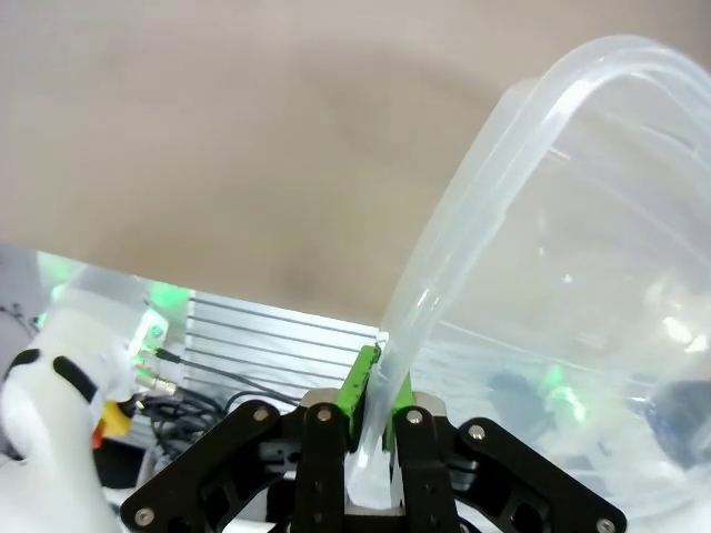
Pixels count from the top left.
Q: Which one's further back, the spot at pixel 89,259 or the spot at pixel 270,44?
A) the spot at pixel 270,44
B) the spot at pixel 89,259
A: B)
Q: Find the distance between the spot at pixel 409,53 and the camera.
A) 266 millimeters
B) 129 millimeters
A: A)
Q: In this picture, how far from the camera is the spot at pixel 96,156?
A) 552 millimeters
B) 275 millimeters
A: B)
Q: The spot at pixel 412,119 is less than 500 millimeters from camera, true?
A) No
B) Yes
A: B)
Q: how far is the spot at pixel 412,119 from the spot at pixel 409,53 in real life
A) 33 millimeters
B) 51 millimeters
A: B)
